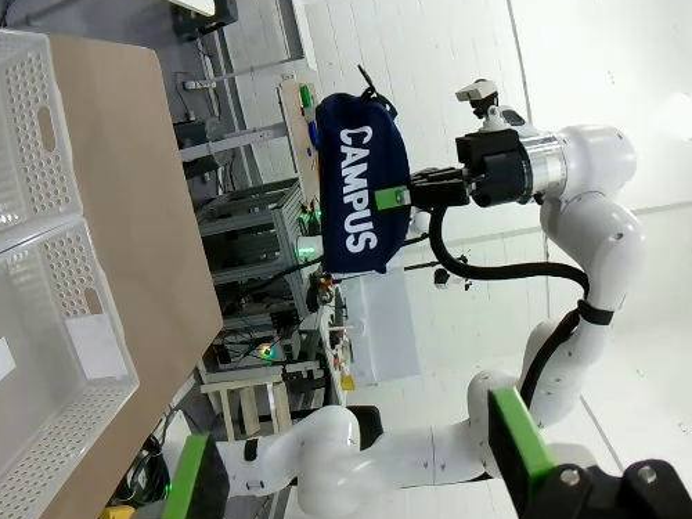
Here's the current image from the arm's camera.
**From the viewpoint of this shot, is the spot at pixel 673,338 under 8 ft away?**
no

**Depth order question: does the spot at pixel 674,413 come after the spot at pixel 169,252 going away from the camera?**
yes

**I'd like to know the distance between the spot at pixel 44,494 and the spot at pixel 673,338.**
~13.2 ft

**Does the spot at pixel 44,494 appear deeper in the image than the spot at pixel 356,353?**
no

**How far away does the spot at pixel 26,443 sit from the point where this was shot?**
~1.4 ft

